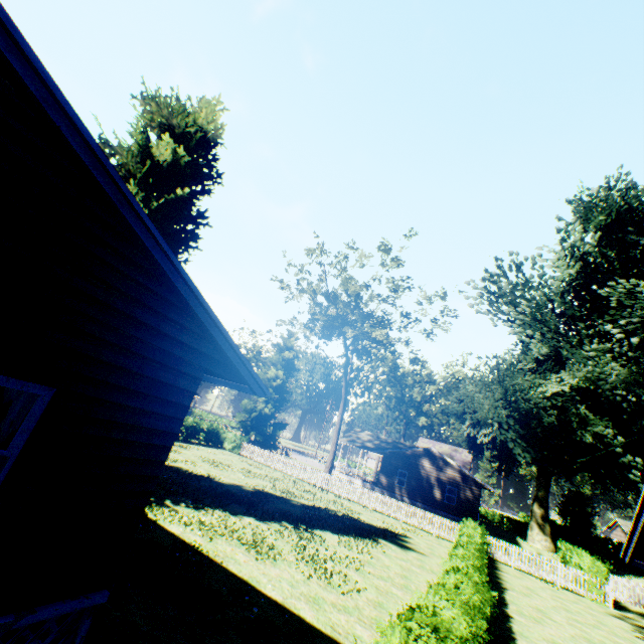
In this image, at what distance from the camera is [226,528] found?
38.8ft

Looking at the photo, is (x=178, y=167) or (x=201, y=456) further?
(x=201, y=456)

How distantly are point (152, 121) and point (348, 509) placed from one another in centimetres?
2740

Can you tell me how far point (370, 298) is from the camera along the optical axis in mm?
29828

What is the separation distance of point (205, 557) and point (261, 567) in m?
1.71

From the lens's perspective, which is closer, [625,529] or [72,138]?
[72,138]

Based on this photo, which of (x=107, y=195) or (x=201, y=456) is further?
(x=201, y=456)

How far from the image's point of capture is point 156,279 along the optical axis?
483cm

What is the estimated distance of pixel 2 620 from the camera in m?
3.61

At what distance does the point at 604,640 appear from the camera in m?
13.2

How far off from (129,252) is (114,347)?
133cm

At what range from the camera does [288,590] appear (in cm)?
884

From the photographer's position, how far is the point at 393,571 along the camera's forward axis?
1323cm

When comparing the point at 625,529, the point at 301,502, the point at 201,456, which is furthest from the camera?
the point at 625,529

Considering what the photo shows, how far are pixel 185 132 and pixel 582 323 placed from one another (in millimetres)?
20893

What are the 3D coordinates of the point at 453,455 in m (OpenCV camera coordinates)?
(28.50, 28.93, 69.88)

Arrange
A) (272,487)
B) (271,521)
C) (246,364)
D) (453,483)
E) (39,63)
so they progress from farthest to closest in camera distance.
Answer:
(453,483) > (272,487) > (271,521) > (246,364) > (39,63)

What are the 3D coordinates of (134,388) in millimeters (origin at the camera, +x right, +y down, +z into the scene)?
(-2750, 981, 4719)

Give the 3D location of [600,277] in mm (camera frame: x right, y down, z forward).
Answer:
(11503, -1851, 13312)

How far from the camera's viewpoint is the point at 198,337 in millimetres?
5625

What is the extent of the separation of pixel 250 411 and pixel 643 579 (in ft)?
126

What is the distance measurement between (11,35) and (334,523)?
20573 mm

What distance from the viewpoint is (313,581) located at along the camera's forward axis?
9.89 metres
